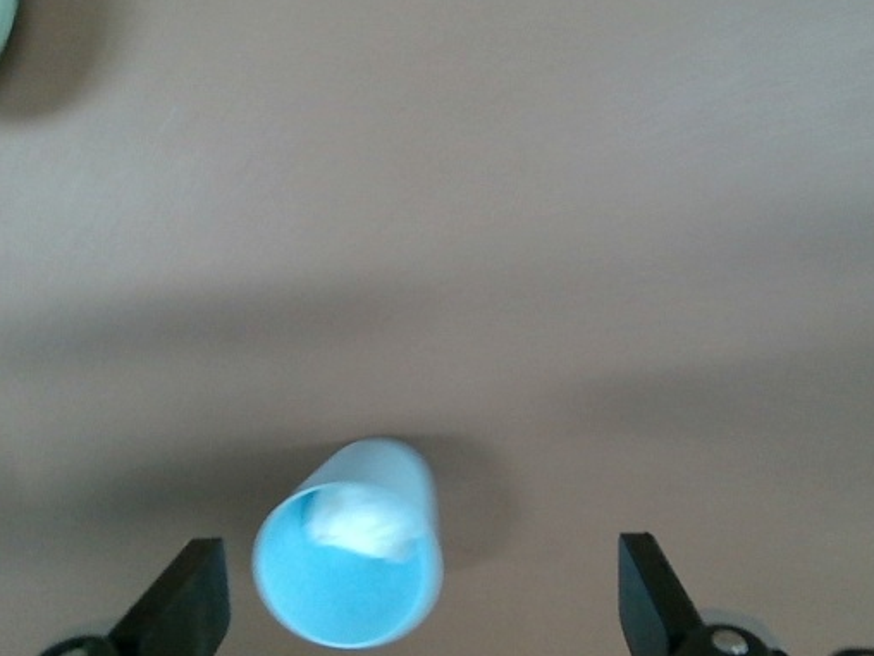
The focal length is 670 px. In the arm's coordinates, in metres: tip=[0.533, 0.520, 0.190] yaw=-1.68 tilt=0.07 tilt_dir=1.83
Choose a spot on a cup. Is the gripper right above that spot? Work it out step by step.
Cup: pixel (346, 582)
Spot straight below the gripper: (470, 364)
Error right in the picture ≈ -0.052 m
Error up in the picture ≈ -0.083 m
Picture right, in the arm's axes = (cos(yaw), sin(yaw)) = (cos(-1.68), sin(-1.68)) = (-0.109, -0.994)
Picture up, in the arm's axes = (-sin(yaw), cos(yaw)) = (0.994, -0.109)
Move = error right · picture right + error up · picture up = -0.052 · (-0.109, -0.994) + (-0.083) · (0.994, -0.109) = (-0.077, 0.061) m
Target = tip + move = (0.533, 0.520) + (-0.077, 0.061) = (0.456, 0.581) m
Length of the move = √((-0.077)² + 0.061²) = 0.098 m
Lined up (within 0.02 m)? 0.098 ≥ 0.02, so no
